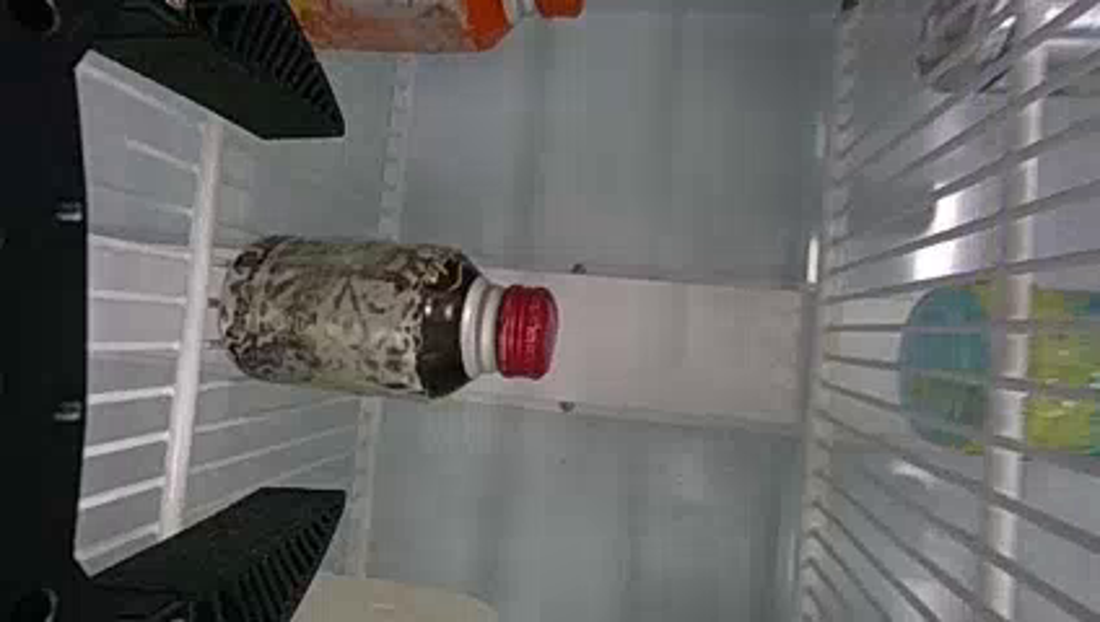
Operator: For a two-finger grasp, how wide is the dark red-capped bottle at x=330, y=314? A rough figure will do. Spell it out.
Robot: Six centimetres
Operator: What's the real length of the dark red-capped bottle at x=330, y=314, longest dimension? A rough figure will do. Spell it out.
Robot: Thirteen centimetres
